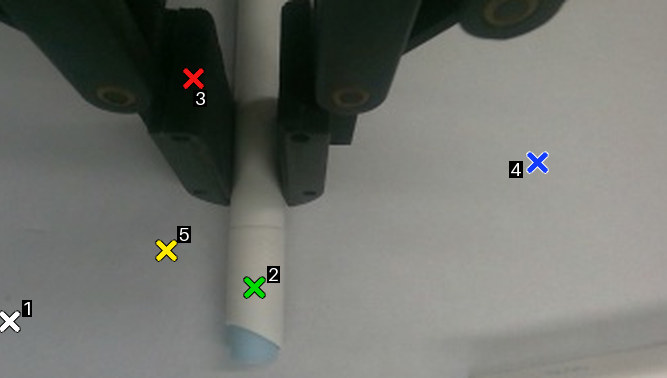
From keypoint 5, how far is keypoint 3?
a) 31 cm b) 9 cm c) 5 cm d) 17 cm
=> c
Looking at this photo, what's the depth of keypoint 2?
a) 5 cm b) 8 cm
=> b
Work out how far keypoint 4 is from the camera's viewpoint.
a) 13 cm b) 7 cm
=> a
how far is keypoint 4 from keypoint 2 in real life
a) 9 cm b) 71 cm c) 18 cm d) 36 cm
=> a
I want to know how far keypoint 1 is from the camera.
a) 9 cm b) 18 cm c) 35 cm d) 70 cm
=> a
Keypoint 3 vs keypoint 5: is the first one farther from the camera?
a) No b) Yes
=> a
